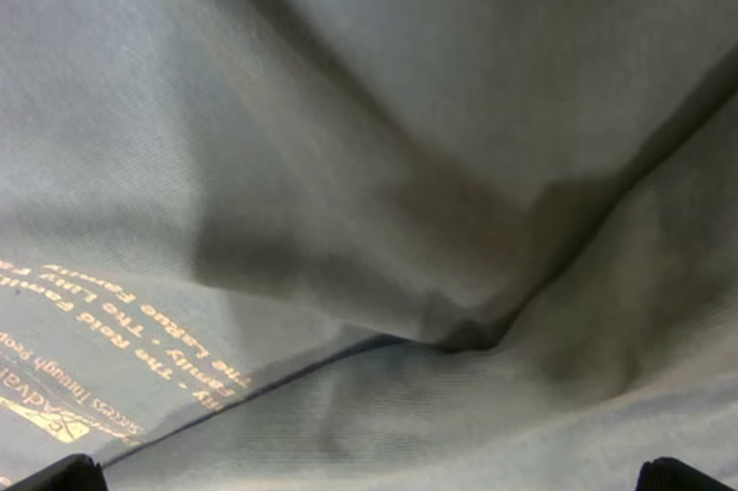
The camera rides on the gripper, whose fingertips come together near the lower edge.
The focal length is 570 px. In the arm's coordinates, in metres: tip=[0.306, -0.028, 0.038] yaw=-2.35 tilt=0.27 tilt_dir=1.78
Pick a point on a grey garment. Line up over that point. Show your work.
Grey garment: pixel (516, 203)
Where the gripper would land: (396, 331)
Error right in the picture ≈ 0.021 m
Error up in the picture ≈ 0.031 m
Picture right, in the arm's axes = (cos(yaw), sin(yaw)) = (cos(-2.35), sin(-2.35)) = (-0.703, -0.711)
Picture up, in the arm's axes = (-sin(yaw), cos(yaw)) = (0.711, -0.703)
Move = error right * picture right + error up * picture up = 0.021 * (-0.703, -0.711) + 0.031 * (0.711, -0.703) = (0.007, -0.037) m
Target = tip + move = (0.306, -0.028) + (0.007, -0.037) = (0.313, -0.065) m
Length of the move = sqrt(0.007^2 + (-0.037)^2) = 0.038 m
Lined up before moving (within 0.02 m)? 0.038 >= 0.02, so no
